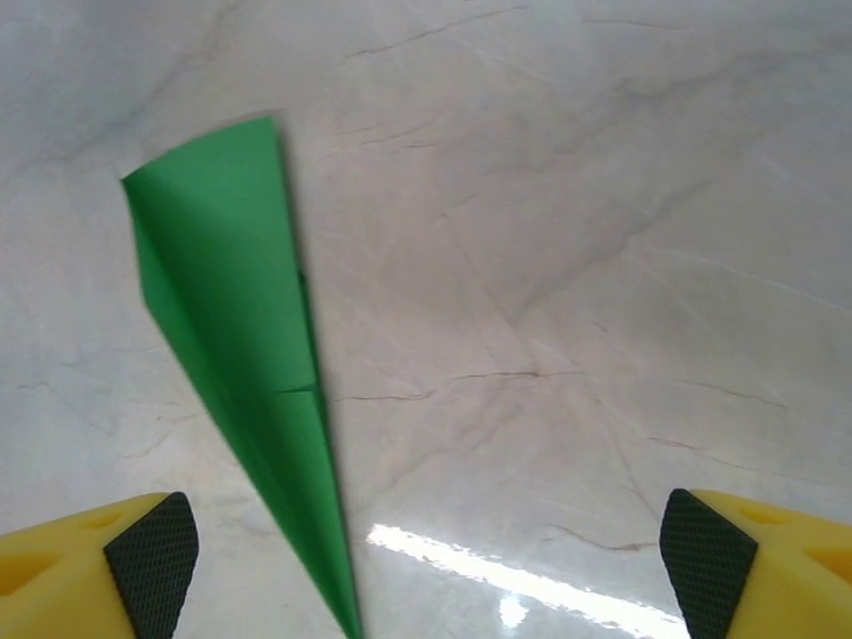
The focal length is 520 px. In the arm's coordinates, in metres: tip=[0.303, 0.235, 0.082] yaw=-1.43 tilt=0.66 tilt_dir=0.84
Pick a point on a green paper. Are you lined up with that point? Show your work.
Green paper: pixel (240, 348)
Going straight down, the gripper lands at: (533, 444)
Offset right in the picture ≈ -0.117 m
Offset up in the picture ≈ 0.029 m
Picture right, in the arm's axes = (cos(yaw), sin(yaw)) = (cos(-1.43), sin(-1.43)) = (0.140, -0.990)
Picture up, in the arm's axes = (-sin(yaw), cos(yaw)) = (0.990, 0.140)
Move = offset right × picture right + offset up × picture up = -0.117 × (0.140, -0.990) + 0.029 × (0.990, 0.140) = (0.012, 0.120) m
New position = tip + move = (0.303, 0.235) + (0.012, 0.120) = (0.315, 0.355) m
Distance to move = √(0.012² + 0.120²) = 0.121 m
Lined up (within 0.02 m)? 0.121 ≥ 0.02, so no
